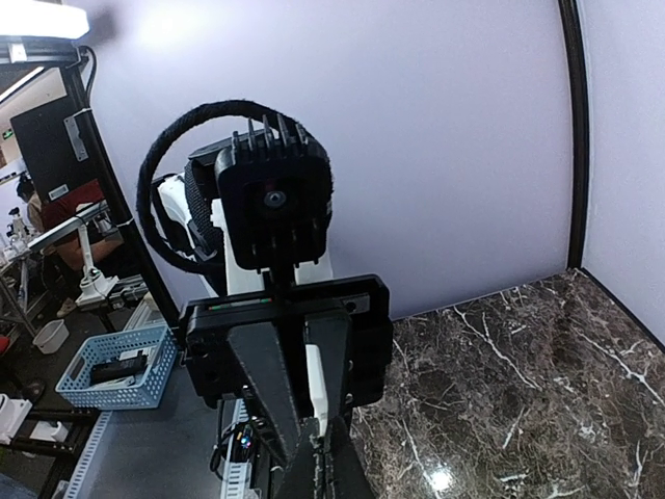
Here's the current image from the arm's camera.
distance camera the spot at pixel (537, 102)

61.4 centimetres

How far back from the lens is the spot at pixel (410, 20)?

54.1 centimetres

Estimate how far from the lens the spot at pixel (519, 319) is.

65.7 centimetres

